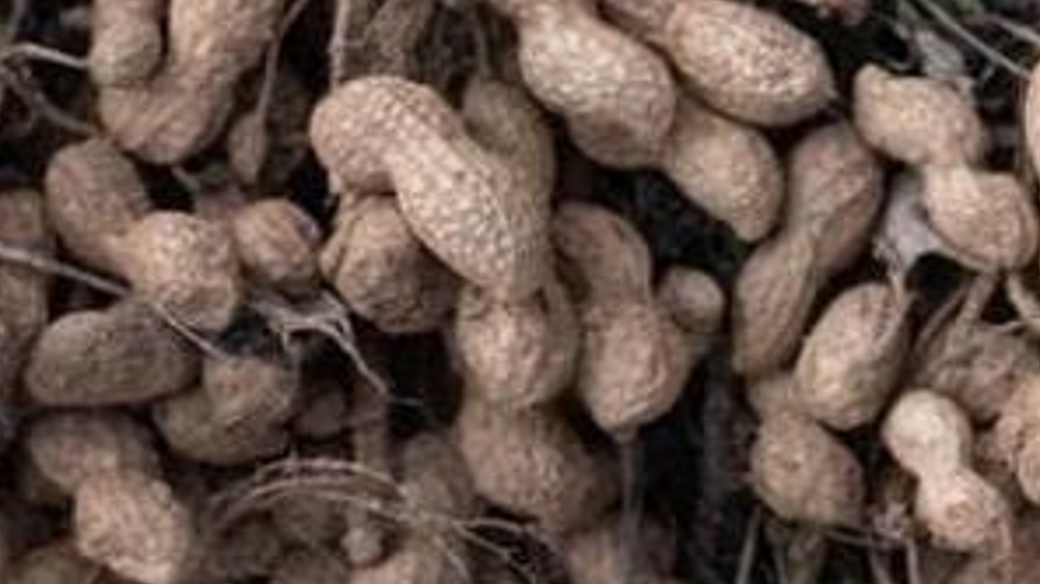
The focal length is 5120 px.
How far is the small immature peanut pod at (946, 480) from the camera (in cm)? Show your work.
Edges: (903, 392), (983, 553)
Real size ≈ 2.4 cm
Apparent size = sqrt((983 - 903)^2 + (553 - 392)^2) = 180 px
Distance from the camera = focal length * real size / apparent size = 5120 * 2.4 / 180 = 68.3 cm
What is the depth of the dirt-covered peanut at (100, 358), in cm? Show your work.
Edges: (26, 362), (198, 361)
Real size ≈ 2.3 cm
Apparent size = sqrt((198 - 26)^2 + (362 - 361)^2) = 172 px
Distance from the camera = focal length * real size / apparent size = 5120 * 2.3 / 172 = 68.5 cm
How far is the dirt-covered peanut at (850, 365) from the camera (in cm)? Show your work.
Edges: (890, 280), (821, 425)
Real size ≈ 2.1 cm
Apparent size = sqrt((890 - 821)^2 + (425 - 280)^2) = 161 px
Distance from the camera = focal length * real size / apparent size = 5120 * 2.1 / 161 = 66.8 cm
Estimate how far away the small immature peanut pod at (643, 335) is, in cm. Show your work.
Edges: (590, 203), (624, 438)
Real size ≈ 3.2 cm
Apparent size = sqrt((624 - 590)^2 + (438 - 203)^2) = 237 px
Distance from the camera = focal length * real size / apparent size = 5120 * 3.2 / 237 = 69.1 cm
